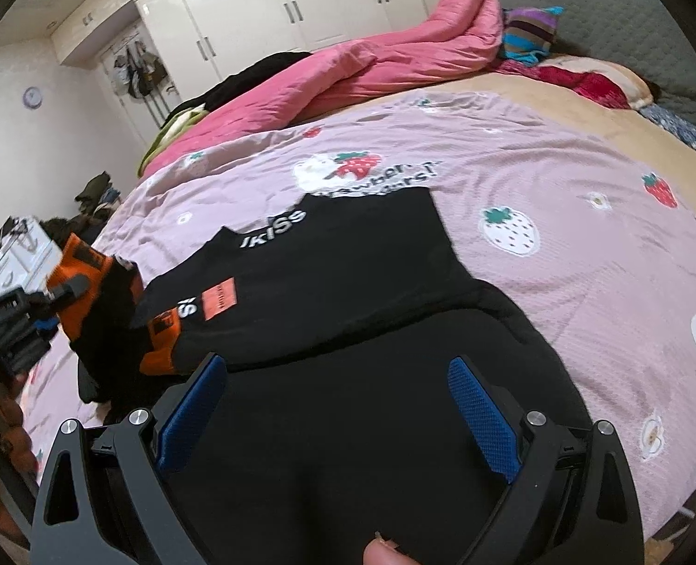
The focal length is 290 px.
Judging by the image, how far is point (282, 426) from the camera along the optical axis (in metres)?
0.176

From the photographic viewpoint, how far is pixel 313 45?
182.1 cm

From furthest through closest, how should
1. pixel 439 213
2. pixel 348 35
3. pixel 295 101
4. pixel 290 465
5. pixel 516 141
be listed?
pixel 348 35
pixel 295 101
pixel 516 141
pixel 439 213
pixel 290 465

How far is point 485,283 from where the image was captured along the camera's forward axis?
0.675ft

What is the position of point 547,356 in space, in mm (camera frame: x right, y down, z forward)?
(129, 48, 147)

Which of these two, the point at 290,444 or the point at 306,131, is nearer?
the point at 290,444

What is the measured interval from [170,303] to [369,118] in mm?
553

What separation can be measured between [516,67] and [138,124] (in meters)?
3.531

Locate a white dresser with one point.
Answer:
[20, 258]

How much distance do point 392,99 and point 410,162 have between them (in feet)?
1.688

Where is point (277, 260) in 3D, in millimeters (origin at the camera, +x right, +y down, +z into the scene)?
(-78, -24, 307)

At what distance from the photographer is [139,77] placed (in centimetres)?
176.8

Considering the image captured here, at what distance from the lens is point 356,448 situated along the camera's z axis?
0.153 m

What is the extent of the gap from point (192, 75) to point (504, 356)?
2.828 metres

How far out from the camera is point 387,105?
25.28 inches

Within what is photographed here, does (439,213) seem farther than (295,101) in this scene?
No

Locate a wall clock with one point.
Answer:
[32, 97]

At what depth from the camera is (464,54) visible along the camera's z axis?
2.480 ft

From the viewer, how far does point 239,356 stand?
0.227m
